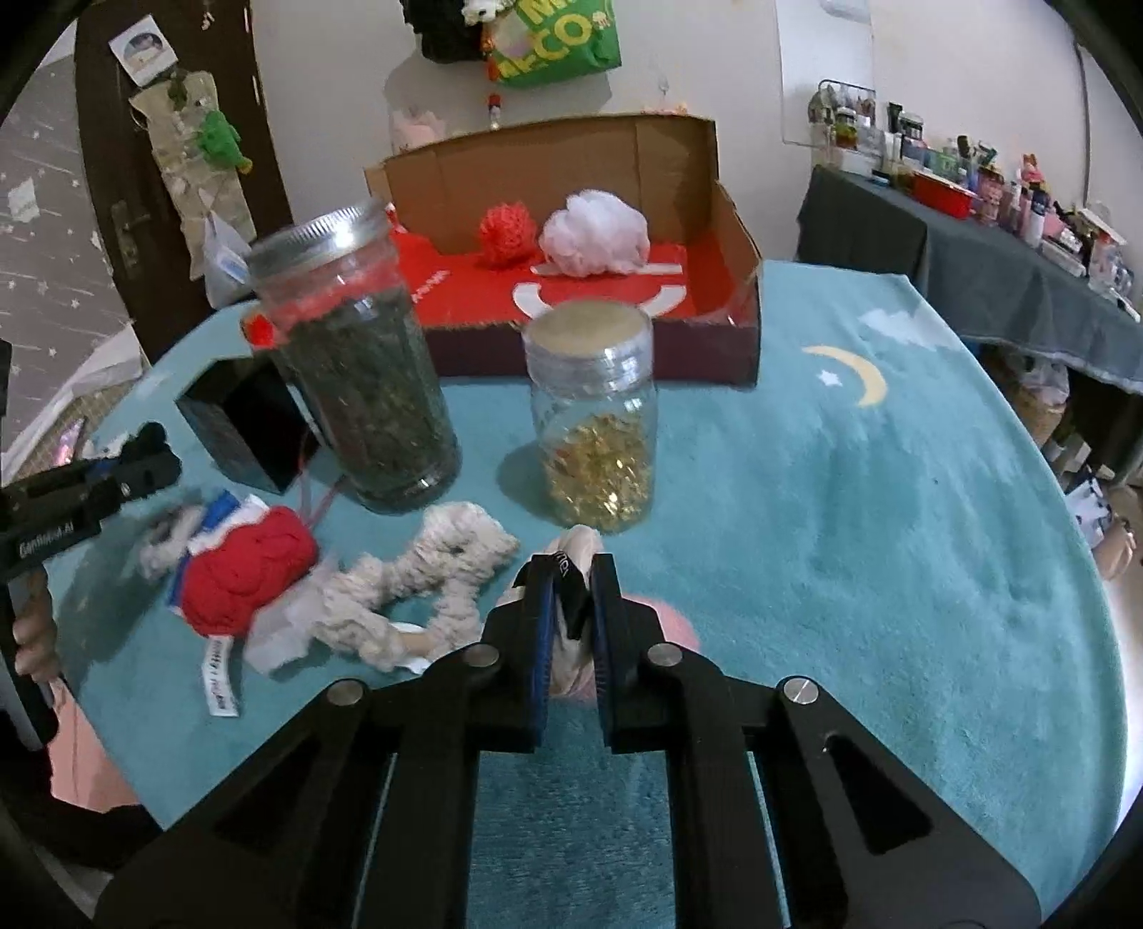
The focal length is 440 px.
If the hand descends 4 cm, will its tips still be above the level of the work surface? no
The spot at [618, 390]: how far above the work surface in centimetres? about 6.2 cm
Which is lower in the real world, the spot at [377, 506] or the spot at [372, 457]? the spot at [377, 506]
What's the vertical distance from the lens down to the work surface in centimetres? about 13.7 cm
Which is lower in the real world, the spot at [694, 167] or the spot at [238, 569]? the spot at [238, 569]
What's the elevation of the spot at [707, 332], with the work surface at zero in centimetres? about 3.7 cm
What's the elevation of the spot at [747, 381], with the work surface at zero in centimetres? about 0.0 cm
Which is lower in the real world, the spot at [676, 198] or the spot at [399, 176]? the spot at [676, 198]
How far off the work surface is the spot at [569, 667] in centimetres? about 1.8 cm
